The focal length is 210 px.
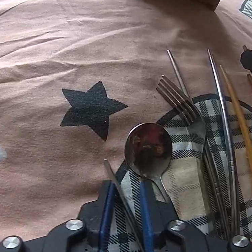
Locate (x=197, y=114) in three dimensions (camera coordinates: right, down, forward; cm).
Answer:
(5.7, -0.9, 15.9)

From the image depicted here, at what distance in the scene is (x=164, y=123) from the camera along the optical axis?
151 millimetres

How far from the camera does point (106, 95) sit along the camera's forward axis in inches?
5.95

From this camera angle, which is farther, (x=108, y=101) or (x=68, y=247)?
(x=108, y=101)

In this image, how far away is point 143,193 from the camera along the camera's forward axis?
10.7cm

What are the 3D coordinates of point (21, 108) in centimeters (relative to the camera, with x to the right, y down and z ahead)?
(-7.4, -1.3, 13.4)

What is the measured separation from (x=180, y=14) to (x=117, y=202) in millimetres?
224

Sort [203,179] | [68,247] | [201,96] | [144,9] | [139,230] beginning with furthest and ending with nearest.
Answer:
1. [144,9]
2. [201,96]
3. [203,179]
4. [139,230]
5. [68,247]

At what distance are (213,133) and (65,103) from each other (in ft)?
0.373

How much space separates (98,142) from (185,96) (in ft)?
0.261

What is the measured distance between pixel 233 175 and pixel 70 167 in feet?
0.386

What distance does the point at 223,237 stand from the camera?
0.119m

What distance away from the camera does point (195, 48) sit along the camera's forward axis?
0.644 feet

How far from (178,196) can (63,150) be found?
0.081 m

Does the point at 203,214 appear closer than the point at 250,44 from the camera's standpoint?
Yes

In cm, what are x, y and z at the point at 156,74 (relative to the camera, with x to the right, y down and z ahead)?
(2.5, -4.3, 17.0)

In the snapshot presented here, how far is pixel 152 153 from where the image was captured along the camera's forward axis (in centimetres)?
13.2

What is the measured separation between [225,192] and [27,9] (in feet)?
0.868

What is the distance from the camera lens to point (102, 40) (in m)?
0.178

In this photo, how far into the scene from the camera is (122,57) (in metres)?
0.172

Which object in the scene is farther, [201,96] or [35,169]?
[201,96]

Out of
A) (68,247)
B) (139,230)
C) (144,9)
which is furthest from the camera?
(144,9)

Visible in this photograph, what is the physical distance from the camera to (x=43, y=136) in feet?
0.425
